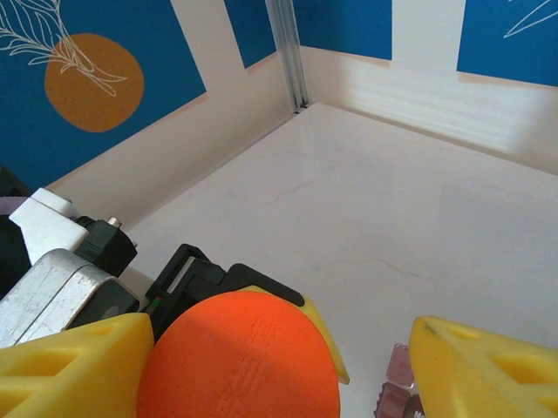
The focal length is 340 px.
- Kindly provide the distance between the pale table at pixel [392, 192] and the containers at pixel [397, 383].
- Approximately 31.4 centimeters.
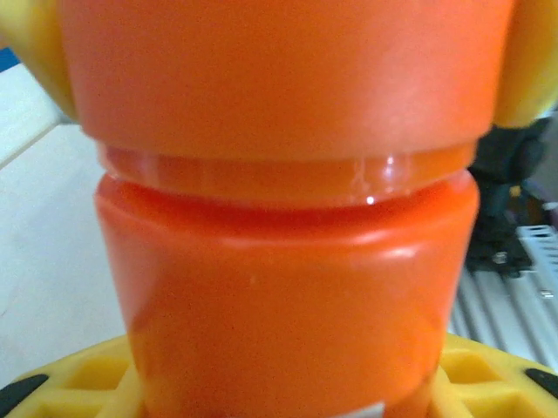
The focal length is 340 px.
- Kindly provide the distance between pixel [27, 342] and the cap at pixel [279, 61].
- Approximately 42.7 centimeters.
